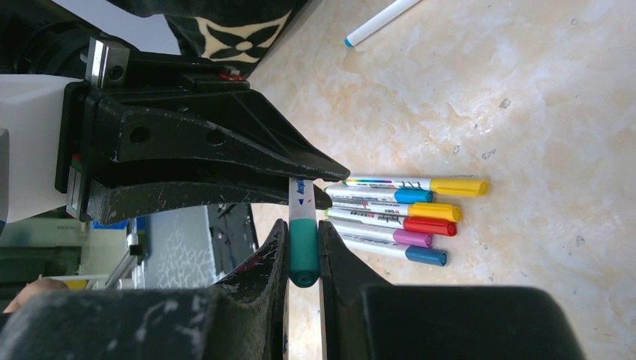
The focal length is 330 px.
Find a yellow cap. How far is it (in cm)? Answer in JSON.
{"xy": [471, 187], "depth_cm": 23.5}
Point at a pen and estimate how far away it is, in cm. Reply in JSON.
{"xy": [449, 187], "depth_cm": 24.8}
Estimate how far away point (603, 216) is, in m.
0.187
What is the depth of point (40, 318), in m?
0.032
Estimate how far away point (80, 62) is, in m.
0.153
